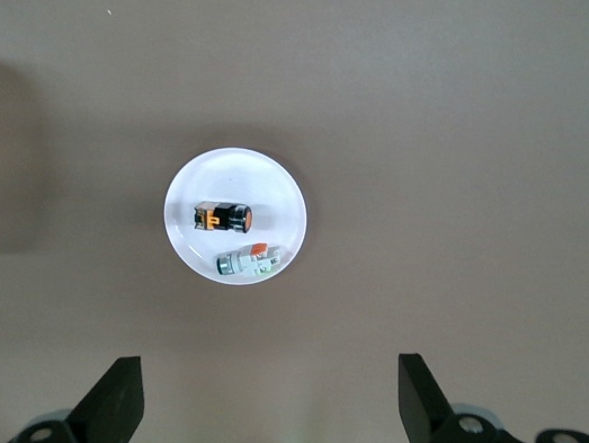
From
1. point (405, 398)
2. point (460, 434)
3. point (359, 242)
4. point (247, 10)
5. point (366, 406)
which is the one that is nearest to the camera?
point (460, 434)

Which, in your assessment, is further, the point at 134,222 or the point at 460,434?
the point at 134,222

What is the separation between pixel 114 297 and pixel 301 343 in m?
0.274

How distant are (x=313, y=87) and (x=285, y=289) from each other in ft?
0.895

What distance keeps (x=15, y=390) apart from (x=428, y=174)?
691 millimetres

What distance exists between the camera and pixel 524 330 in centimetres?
61.4

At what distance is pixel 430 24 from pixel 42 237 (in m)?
0.577

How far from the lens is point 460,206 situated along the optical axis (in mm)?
565

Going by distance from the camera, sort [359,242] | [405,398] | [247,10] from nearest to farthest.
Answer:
[405,398], [247,10], [359,242]

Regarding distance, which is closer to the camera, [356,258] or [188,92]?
[188,92]

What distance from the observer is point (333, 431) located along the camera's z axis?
67.6 centimetres

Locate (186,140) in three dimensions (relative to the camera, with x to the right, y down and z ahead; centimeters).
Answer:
(-13.8, -10.4, 55.5)

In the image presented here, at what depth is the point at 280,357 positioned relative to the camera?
25.29 inches

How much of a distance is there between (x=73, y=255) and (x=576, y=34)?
70.1cm

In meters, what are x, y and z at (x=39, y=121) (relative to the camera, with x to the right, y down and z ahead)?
(-0.327, -0.129, 0.554)

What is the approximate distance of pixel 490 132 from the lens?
53.6cm

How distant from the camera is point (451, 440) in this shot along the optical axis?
10.1cm

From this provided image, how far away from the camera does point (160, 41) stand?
0.520 metres

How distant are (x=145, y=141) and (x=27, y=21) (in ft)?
0.645

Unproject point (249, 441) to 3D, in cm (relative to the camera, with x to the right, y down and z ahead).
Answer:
(-7.0, 34.1, 68.8)

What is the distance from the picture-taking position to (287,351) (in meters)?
0.638

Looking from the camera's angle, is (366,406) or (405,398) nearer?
(405,398)

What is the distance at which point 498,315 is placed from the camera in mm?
608
